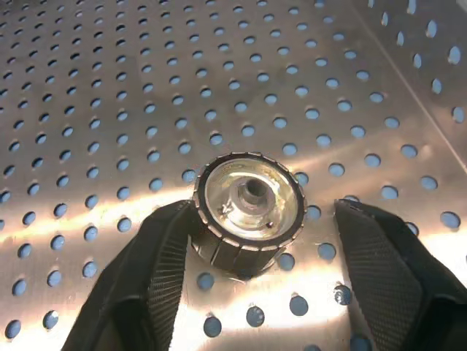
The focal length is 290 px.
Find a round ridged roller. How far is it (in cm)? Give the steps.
Pixel: (249, 199)
Opposite edges: (247, 275), (251, 153)
Apparent size = √((251 - 247)² + (275 - 153)²) = 122 px
Real size ≈ 4.3 cm
Depth = focal length × real size / apparent size = 290 × 4.3 / 122 = 10.2 cm
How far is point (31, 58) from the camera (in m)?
0.19
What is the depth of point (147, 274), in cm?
6.3
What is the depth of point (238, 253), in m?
0.09
